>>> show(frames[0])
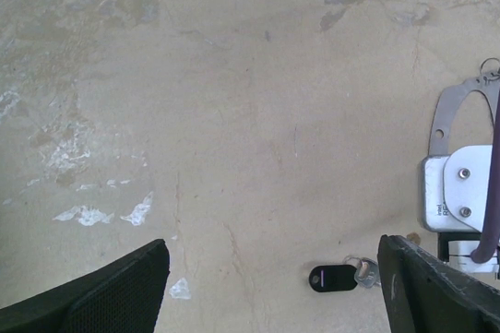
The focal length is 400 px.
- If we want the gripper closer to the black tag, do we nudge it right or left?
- Right.
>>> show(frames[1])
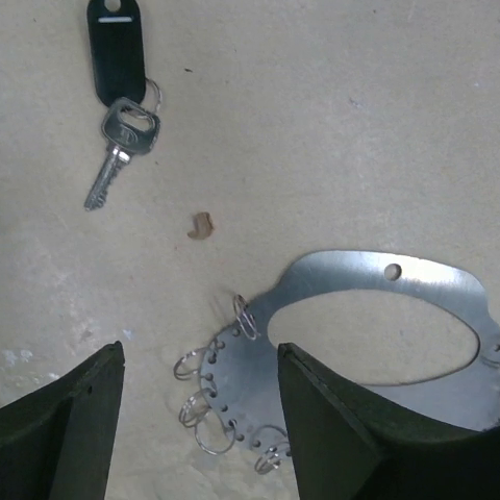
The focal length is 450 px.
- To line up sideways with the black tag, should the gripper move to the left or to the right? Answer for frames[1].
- Left.
